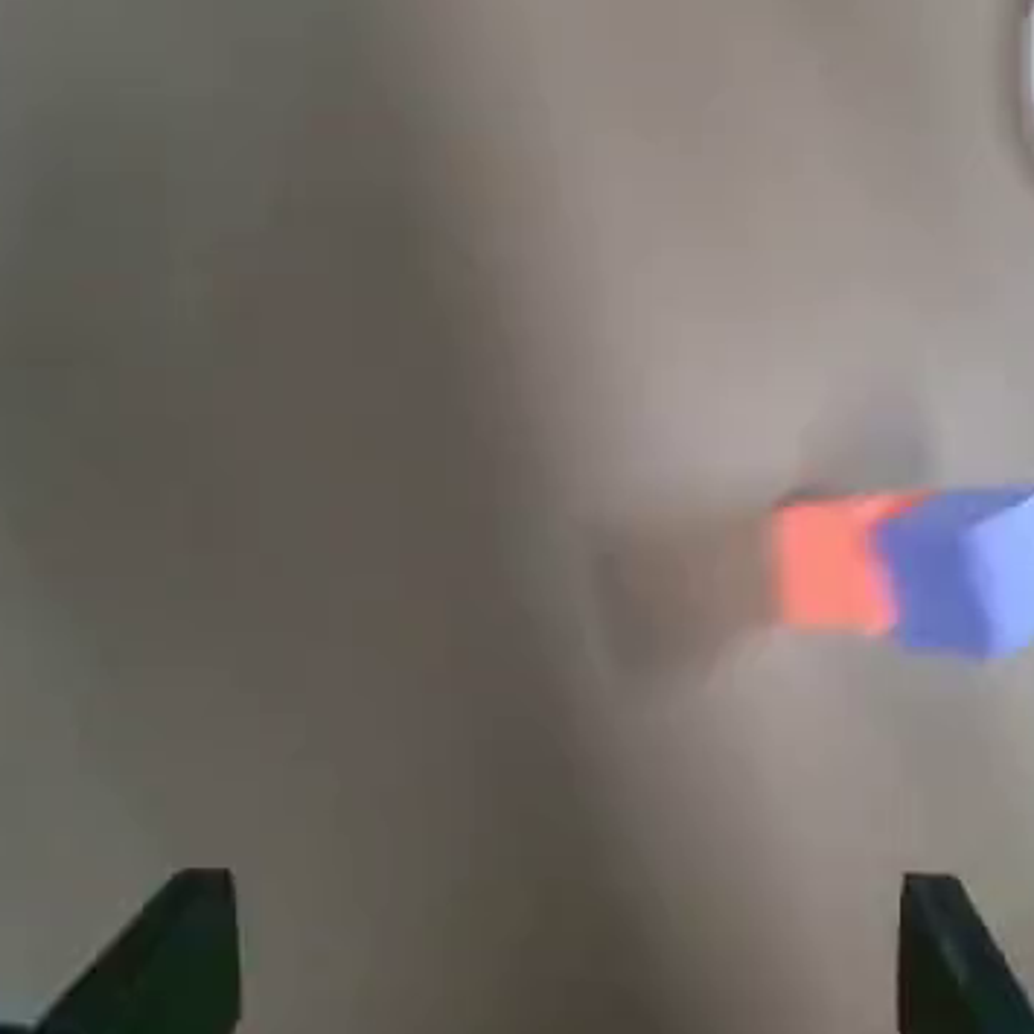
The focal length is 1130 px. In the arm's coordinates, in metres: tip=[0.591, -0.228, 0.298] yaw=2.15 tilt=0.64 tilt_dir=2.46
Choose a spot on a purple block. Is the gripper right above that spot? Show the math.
Purple block: pixel (985, 572)
Going straight down, the gripper lands at: (142, 703)
Gap right in the picture: about 0.307 m
Gap up in the picture: about 0.047 m
Picture right, in the arm's axes = (cos(yaw), sin(yaw)) = (cos(2.15), sin(2.15)) = (-0.547, 0.837)
Picture up, in the arm's axes = (-sin(yaw), cos(yaw)) = (-0.837, -0.547)
Move = gap right * picture right + gap up * picture up = 0.307 * (-0.547, 0.837) + 0.047 * (-0.837, -0.547) = (-0.207, 0.231) m
New position = tip + move = (0.591, -0.228) + (-0.207, 0.231) = (0.384, 0.003) m
Length of the move = sqrt((-0.207)^2 + 0.231^2) = 0.310 m
Lined up (within 0.02 m)? 0.310 >= 0.02, so no
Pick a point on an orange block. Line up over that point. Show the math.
Orange block: pixel (828, 572)
Going straight down, the gripper lands at: (142, 703)
Gap right in the picture: about 0.298 m
Gap up in the picture: about 0.048 m
Picture right, in the arm's axes = (cos(yaw), sin(yaw)) = (cos(2.15), sin(2.15)) = (-0.547, 0.837)
Picture up, in the arm's axes = (-sin(yaw), cos(yaw)) = (-0.837, -0.547)
Move = gap right * picture right + gap up * picture up = 0.298 * (-0.547, 0.837) + 0.048 * (-0.837, -0.547) = (-0.203, 0.223) m
New position = tip + move = (0.591, -0.228) + (-0.203, 0.223) = (0.388, -0.005) m
Length of the move = sqrt((-0.203)^2 + 0.223^2) = 0.302 m
Lined up already (within 0.02 m)? 0.302 >= 0.02, so no
